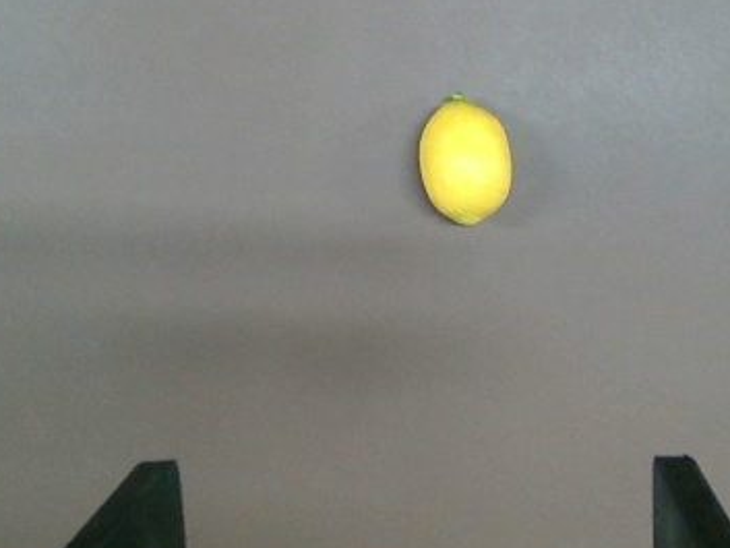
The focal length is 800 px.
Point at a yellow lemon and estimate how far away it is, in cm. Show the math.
Location: (464, 162)
Edges: (466, 98), (466, 224)
Apparent size = 224 − 98 = 126 px
Physical size ≈ 8.7 cm
Distance from the camera = focal length × physical size ÷ apparent size = 800 × 8.7 ÷ 126 = 55.2 cm
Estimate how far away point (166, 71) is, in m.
0.59
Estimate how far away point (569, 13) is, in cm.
58.8
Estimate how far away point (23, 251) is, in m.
0.60
